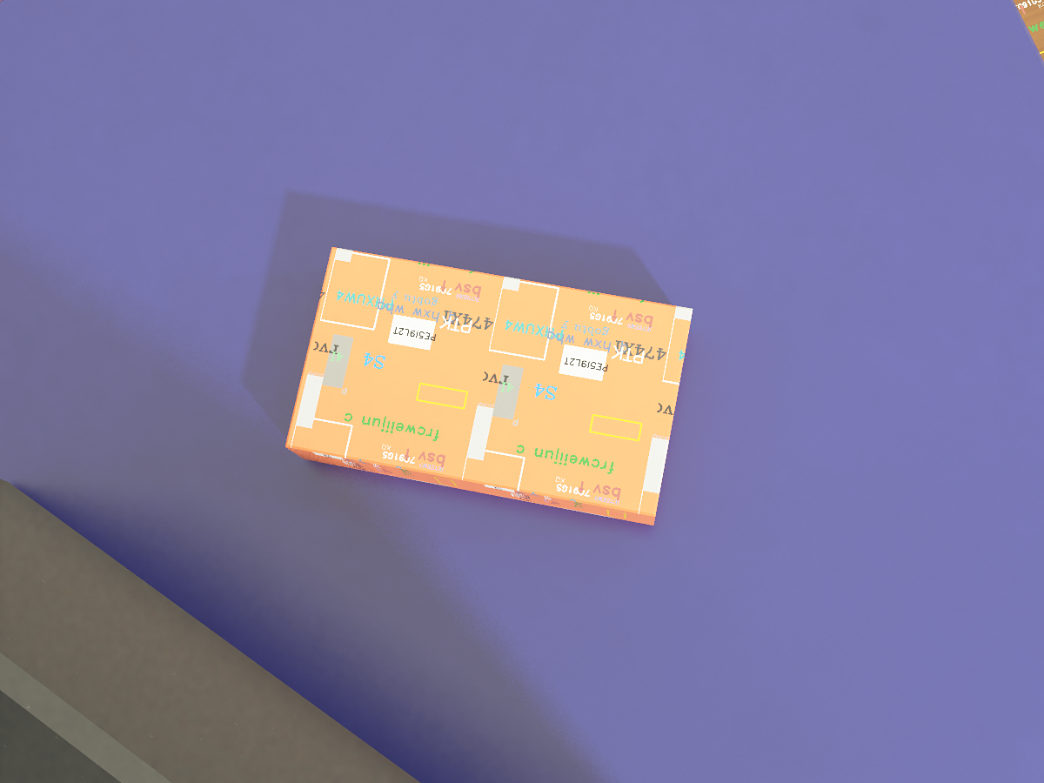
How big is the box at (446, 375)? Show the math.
Actual size ~ 14.1 cm
Opposite edges: (307, 350), (672, 417)
Size in pixels = sqrt((672 - 307)**2 + (417 - 350)**2) = 371 px
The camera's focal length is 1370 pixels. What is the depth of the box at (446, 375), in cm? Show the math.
Distance = focal length * actual size / size in pixels = 1370 * 14.1 / 371 = 52.1 cm
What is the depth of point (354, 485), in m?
0.543
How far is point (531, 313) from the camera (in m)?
0.519
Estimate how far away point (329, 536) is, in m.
0.540
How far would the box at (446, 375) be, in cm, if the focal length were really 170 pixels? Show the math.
Distance = focal length * actual size / size in pixels = 170 * 14.1 / 371 = 6.5 cm
